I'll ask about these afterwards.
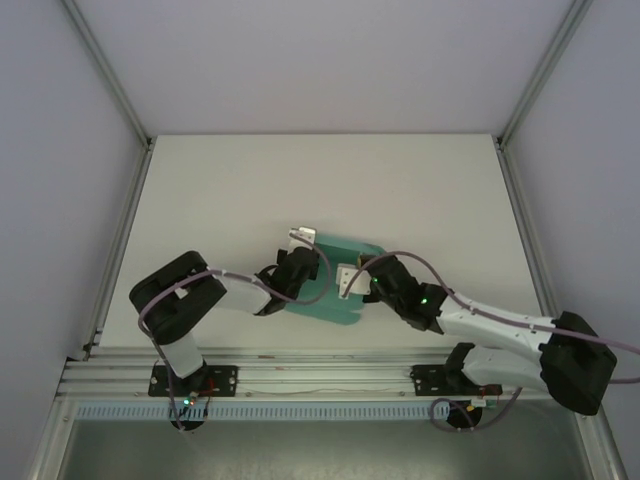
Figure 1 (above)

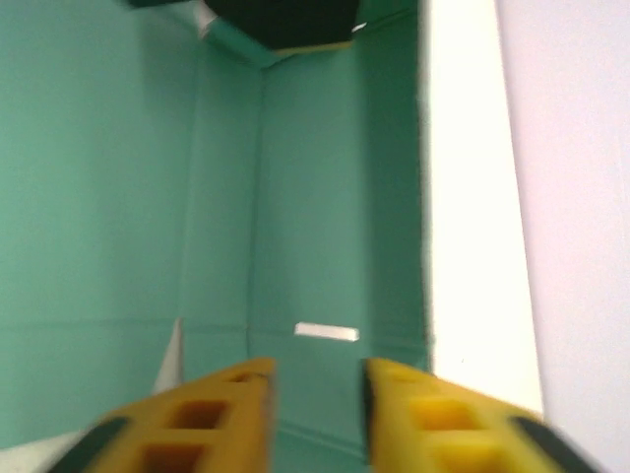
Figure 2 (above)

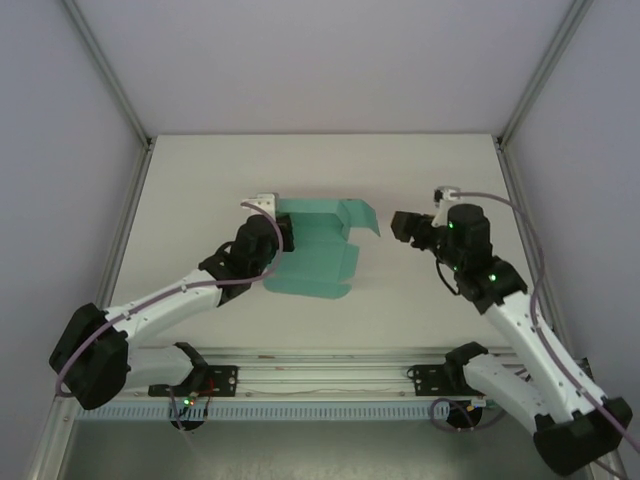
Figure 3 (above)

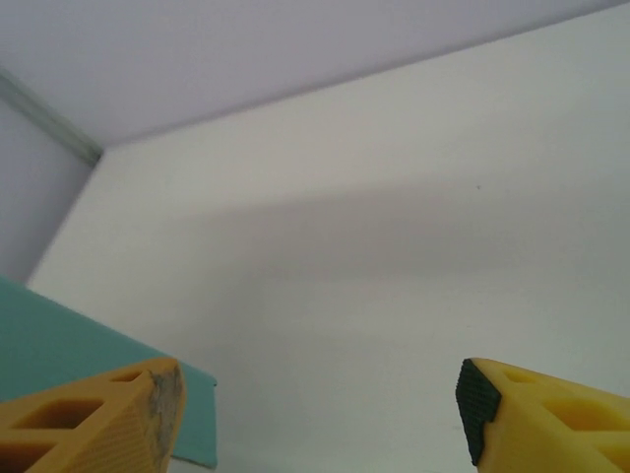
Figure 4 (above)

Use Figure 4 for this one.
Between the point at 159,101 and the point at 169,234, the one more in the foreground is the point at 169,234.
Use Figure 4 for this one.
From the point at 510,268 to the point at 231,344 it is 29.2 centimetres.
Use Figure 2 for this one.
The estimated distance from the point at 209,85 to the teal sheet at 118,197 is 7.8 centimetres.
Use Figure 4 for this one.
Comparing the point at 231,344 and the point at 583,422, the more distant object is the point at 231,344.
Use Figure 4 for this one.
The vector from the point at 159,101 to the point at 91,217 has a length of 25.4 centimetres.
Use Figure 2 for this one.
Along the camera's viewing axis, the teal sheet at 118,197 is 16.1 centimetres out.
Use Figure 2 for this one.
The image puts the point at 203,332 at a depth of 18.6 centimetres.
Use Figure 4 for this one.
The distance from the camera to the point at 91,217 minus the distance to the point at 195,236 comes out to 16.9 centimetres.
